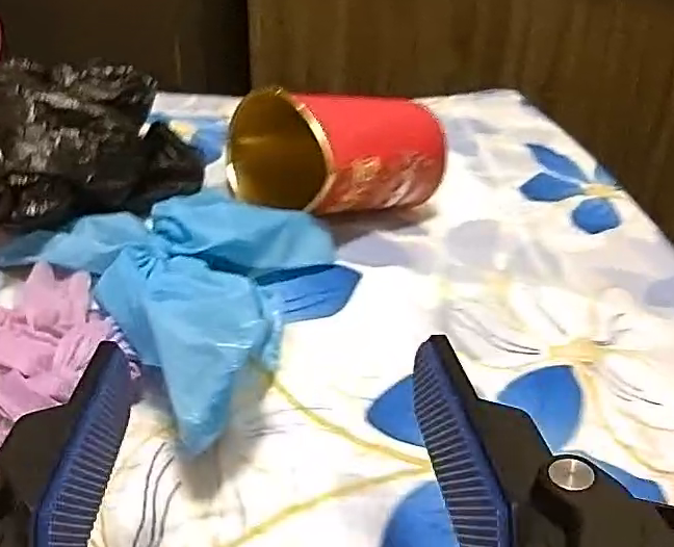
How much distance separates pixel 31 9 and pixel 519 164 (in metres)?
0.79

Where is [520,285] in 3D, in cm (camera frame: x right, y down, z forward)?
(7.7, 0.6, 26.0)

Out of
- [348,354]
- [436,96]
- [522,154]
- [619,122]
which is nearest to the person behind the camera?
[348,354]

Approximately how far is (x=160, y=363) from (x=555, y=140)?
327 millimetres

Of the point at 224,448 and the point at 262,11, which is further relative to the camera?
the point at 262,11

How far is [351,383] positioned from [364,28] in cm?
69.5

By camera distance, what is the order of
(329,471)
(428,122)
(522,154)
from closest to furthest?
(329,471), (428,122), (522,154)

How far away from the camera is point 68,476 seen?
0.08m

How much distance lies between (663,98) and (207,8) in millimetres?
611

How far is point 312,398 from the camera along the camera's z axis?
7.55 inches

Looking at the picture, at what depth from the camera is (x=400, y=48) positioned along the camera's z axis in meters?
0.79

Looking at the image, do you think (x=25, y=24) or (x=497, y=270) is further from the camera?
(x=25, y=24)

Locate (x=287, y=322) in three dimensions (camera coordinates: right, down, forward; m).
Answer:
(-0.017, 0.017, 0.219)

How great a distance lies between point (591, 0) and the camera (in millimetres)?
662

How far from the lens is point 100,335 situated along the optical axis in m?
0.17

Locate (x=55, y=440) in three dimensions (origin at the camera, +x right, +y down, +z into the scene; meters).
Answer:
(-0.041, 0.026, 0.085)

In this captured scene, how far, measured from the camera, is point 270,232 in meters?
0.23

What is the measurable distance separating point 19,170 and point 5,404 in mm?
105

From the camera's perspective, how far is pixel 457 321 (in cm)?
23.2

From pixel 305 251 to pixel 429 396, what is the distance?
0.433ft

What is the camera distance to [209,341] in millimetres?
148

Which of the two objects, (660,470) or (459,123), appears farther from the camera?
(459,123)

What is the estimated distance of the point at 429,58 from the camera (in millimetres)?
784
